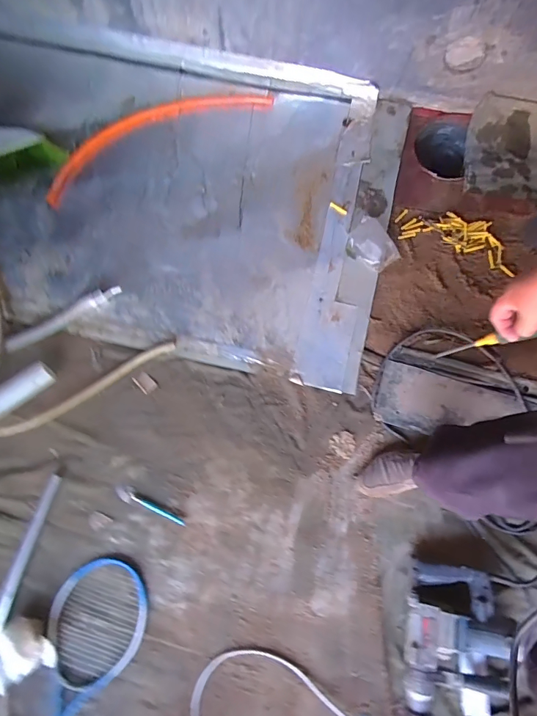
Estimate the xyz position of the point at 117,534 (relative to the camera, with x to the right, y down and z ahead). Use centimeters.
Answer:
(-37.3, 43.4, 100.8)

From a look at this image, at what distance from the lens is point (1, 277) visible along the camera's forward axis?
3.795ft

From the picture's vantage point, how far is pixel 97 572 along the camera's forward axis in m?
0.984

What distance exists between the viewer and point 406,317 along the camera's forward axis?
44.72 inches

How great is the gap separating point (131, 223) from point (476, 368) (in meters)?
1.050

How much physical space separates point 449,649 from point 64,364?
1.140 m

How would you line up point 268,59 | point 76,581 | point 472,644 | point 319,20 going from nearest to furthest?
point 472,644 < point 76,581 < point 319,20 < point 268,59

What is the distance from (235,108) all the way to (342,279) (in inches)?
25.63

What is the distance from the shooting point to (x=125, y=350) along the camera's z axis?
1120 mm

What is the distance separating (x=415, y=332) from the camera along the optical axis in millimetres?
1114

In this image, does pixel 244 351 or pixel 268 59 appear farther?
pixel 268 59

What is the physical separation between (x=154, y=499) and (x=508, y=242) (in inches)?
47.39

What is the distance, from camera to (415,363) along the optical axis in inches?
42.68

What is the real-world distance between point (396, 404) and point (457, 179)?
2.319 feet

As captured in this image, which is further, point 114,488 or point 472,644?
point 114,488

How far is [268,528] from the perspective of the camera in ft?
3.315

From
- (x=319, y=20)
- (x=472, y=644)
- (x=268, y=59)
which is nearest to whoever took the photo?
(x=472, y=644)

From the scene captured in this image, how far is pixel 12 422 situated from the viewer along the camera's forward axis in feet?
3.513

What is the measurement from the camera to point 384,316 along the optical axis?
3.722ft

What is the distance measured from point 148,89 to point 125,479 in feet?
4.029

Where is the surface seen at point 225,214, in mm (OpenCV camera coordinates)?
(-126, -420, 1200)

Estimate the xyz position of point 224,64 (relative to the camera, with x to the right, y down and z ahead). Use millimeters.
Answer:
(-138, -925, 1292)

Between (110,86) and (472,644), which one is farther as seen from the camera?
(110,86)
